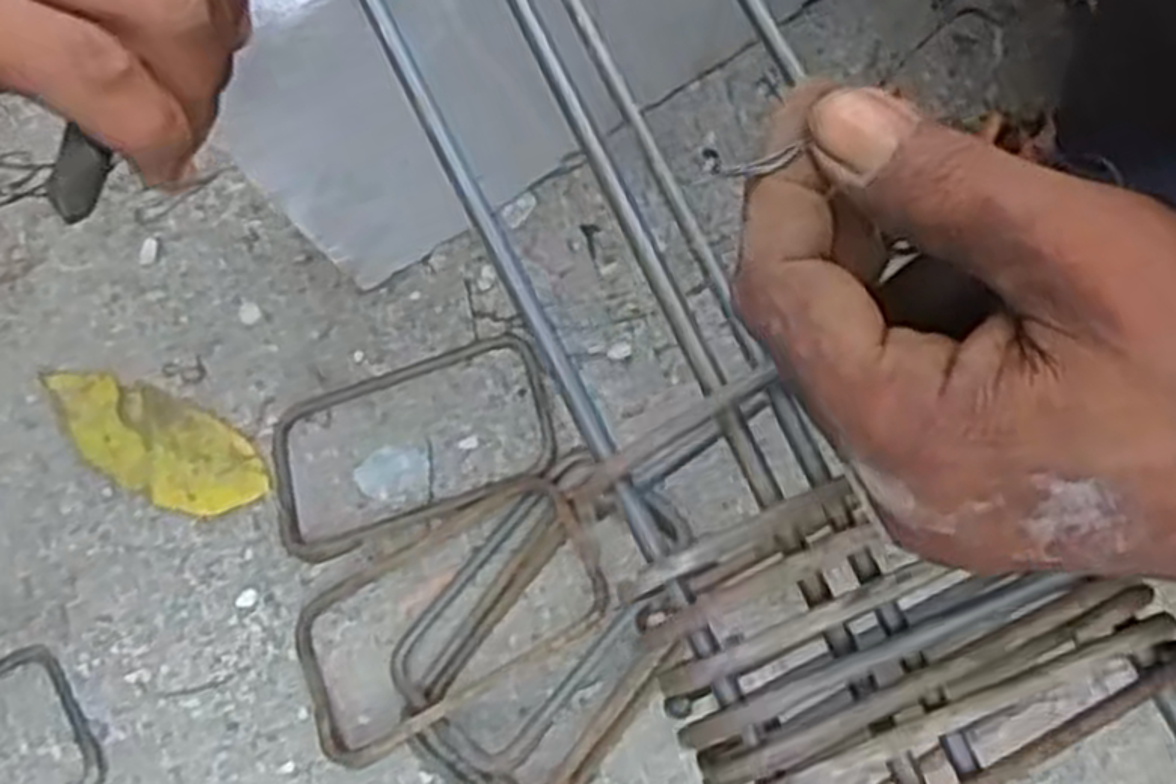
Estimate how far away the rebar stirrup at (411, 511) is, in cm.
50.5
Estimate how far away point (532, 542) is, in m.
0.458
